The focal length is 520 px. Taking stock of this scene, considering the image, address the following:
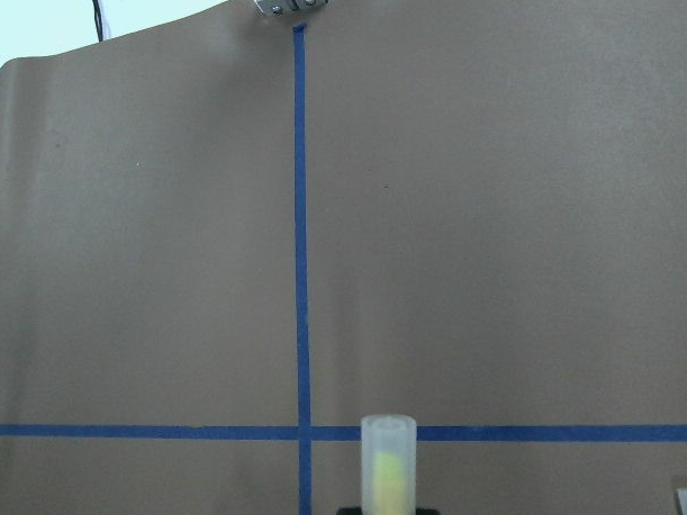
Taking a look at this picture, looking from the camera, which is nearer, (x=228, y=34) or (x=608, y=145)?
(x=608, y=145)

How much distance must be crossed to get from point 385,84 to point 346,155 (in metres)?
0.068

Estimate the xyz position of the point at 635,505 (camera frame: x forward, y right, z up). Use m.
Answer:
(0.311, 0.176, -0.150)

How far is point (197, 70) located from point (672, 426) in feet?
1.598

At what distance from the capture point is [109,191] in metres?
0.508

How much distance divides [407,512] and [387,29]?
0.405 m

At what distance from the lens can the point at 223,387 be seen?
41.9cm

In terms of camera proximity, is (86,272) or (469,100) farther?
(86,272)

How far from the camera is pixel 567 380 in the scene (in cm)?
33.9

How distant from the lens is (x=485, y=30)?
0.417 meters

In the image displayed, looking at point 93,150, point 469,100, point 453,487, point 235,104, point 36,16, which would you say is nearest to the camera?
point 453,487

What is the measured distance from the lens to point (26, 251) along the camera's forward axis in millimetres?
526

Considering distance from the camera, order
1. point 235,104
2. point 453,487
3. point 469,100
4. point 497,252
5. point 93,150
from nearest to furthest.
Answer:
point 453,487 < point 497,252 < point 469,100 < point 235,104 < point 93,150

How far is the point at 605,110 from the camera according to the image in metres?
0.372

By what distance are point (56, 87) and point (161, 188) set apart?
20.5 centimetres

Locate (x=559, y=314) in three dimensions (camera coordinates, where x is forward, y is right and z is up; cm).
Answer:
(35.1, 14.6, -3.8)

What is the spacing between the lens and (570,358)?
34.2 cm

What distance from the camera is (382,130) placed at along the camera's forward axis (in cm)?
42.6

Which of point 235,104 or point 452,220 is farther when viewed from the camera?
point 235,104

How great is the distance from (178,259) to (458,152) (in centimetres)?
25.7

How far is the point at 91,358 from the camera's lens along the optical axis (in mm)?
469

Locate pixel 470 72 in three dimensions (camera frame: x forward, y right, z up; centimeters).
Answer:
(41.3, 10.1, 14.7)

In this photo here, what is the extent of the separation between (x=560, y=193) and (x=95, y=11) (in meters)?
0.698
